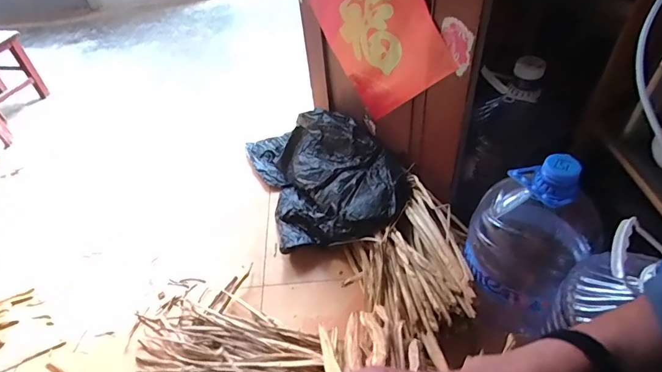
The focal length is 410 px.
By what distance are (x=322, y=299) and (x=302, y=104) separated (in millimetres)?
699

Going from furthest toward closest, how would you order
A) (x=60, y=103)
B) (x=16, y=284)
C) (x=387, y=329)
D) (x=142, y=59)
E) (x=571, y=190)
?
(x=142, y=59)
(x=60, y=103)
(x=16, y=284)
(x=571, y=190)
(x=387, y=329)

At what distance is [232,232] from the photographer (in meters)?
1.226

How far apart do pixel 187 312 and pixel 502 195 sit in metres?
0.781

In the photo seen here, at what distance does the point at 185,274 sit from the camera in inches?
44.40

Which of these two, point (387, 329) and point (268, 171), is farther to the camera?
point (268, 171)

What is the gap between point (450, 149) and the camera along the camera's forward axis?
3.154 ft

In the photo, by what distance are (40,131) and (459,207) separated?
1695 mm

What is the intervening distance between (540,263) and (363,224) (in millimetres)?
412

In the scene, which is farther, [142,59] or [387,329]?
[142,59]

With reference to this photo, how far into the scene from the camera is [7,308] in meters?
1.074

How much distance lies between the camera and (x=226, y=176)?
1393mm

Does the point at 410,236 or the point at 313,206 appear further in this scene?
the point at 313,206

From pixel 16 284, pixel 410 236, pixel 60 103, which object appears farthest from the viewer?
pixel 60 103

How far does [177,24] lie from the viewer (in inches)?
90.95

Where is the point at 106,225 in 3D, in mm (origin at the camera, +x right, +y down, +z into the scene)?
(-716, 126, 1289)

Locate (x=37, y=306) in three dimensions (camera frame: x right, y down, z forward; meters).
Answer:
(-0.783, 0.321, 1.081)

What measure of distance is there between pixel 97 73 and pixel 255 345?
168.8cm

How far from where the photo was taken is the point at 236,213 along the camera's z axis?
50.10 inches

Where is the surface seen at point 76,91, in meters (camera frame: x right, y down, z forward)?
(-1.179, -0.441, 1.860)

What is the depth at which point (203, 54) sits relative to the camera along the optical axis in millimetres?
2149

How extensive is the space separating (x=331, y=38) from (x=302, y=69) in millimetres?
307

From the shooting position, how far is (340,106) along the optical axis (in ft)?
4.290
